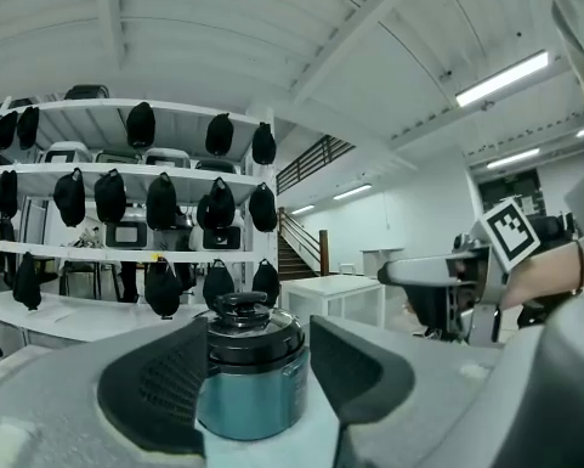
Can you tell how far pixel (369, 125) is from the camera?
A. 5.58 m B. 25.94 m C. 2.59 m D. 12.03 m
C
Where along the depth axis is pixel (247, 240), counting from the camera?
A. 0.57 m B. 2.50 m C. 1.19 m
C
So how far away from us is pixel (384, 179) in this picture?
A. 8.18 m B. 15.35 m C. 2.33 m D. 4.36 m
D
Compute the depth of pixel (302, 310) in camera coordinates.
A. 3.13 m B. 6.07 m C. 1.62 m
C
What's the straight distance from pixel (306, 289) over to pixel (302, 310)?
A. 0.15 m B. 0.37 m C. 0.24 m
B
Say the depth of pixel (306, 289).
A. 1.93 m B. 1.36 m
B
farther from camera: pixel (376, 170) or pixel (256, 145)?
A. pixel (256, 145) B. pixel (376, 170)
B
